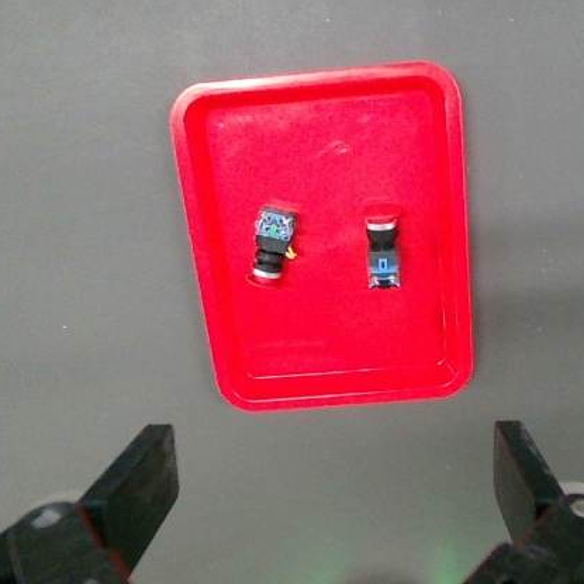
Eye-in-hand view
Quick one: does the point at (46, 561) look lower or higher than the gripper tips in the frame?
The point at (46, 561) is lower in the frame.
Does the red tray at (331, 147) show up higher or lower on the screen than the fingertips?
In the 2D image, the red tray at (331, 147) appears higher than the fingertips.
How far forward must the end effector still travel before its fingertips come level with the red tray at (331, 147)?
37.8 centimeters or so.
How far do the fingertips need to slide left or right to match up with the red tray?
Roughly 2.9 centimeters left for the red tray.
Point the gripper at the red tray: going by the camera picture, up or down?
Up, toward the red tray.
